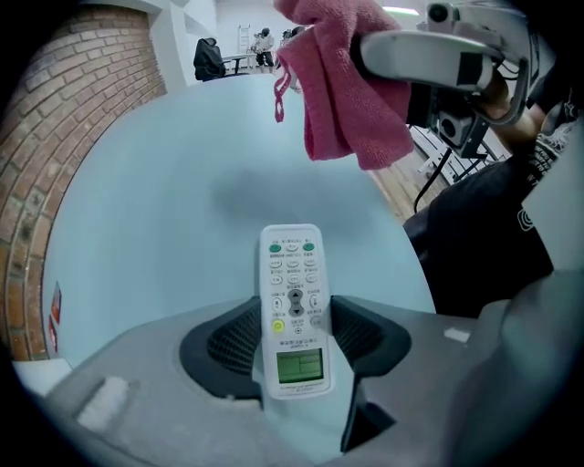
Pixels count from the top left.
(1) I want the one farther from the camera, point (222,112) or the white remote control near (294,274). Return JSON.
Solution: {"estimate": "point (222,112)"}
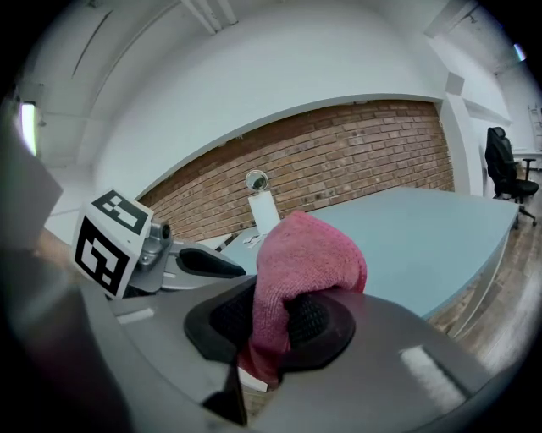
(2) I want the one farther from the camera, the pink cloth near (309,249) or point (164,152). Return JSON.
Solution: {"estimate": "point (164,152)"}
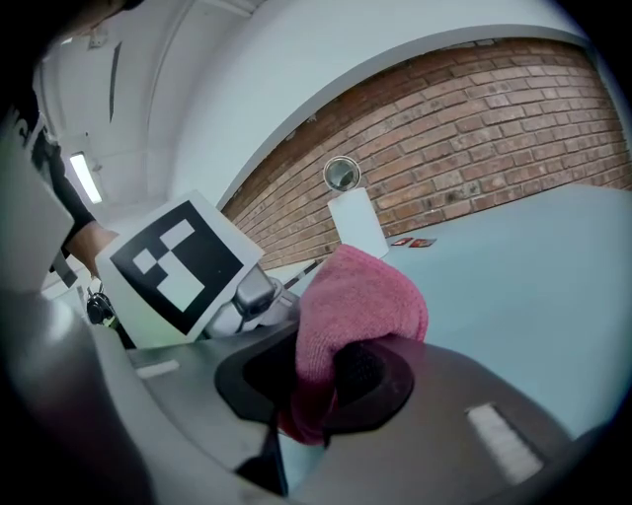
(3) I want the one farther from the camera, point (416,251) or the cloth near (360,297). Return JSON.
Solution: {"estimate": "point (416,251)"}
